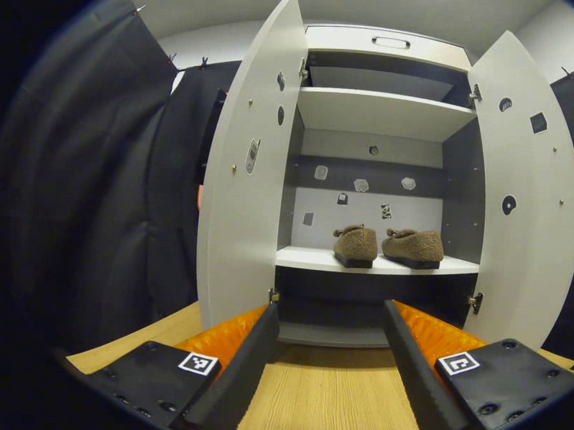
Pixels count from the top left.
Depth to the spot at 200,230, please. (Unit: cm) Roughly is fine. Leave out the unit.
24
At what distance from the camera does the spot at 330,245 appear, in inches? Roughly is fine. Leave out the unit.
30
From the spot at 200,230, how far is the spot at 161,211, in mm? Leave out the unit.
872
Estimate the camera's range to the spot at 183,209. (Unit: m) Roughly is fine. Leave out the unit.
1.03
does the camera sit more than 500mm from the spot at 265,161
no
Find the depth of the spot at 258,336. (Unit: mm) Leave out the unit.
116
